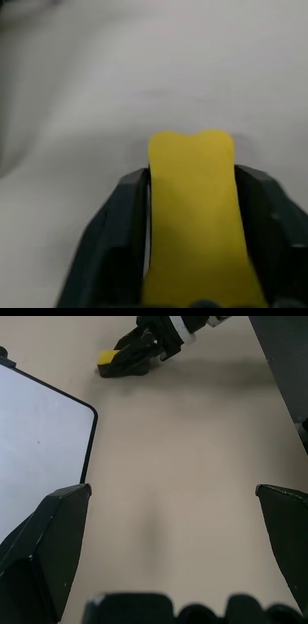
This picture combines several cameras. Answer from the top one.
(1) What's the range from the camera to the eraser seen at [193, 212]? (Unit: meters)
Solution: Estimated at 0.087 m.
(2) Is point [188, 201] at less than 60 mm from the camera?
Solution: No.
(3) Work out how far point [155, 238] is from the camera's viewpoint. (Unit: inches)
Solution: Close to 3.3 in.
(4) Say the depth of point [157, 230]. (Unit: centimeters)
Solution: Roughly 8.5 cm from the viewpoint.
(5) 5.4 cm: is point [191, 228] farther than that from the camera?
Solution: Yes.
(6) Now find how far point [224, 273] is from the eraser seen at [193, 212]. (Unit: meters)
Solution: Around 0.021 m, point to point.
